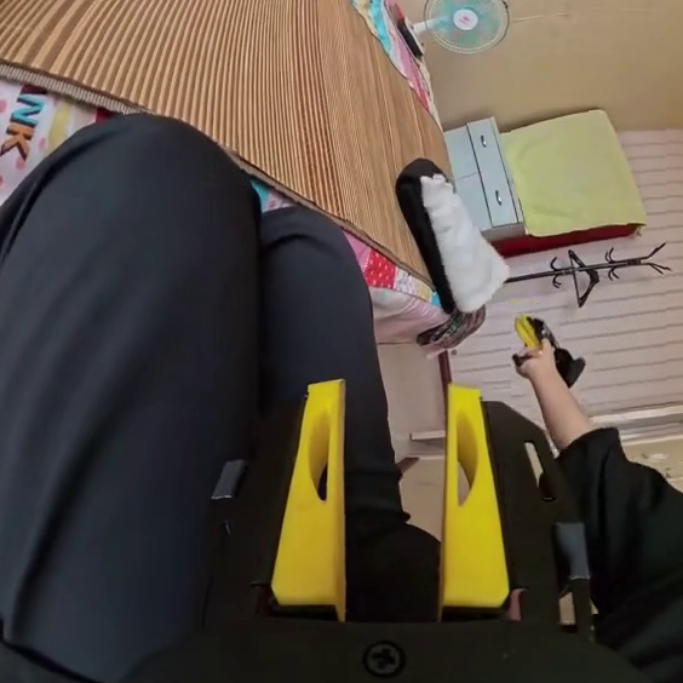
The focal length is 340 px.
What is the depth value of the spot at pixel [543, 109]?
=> Its depth is about 2.44 meters.
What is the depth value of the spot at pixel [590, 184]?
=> Its depth is about 2.36 meters.
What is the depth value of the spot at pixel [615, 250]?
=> Its depth is about 2.53 meters.
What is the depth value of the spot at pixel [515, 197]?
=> Its depth is about 2.62 meters.
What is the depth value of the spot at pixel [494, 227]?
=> Its depth is about 2.72 meters.
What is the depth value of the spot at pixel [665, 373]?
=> Its depth is about 2.22 meters.
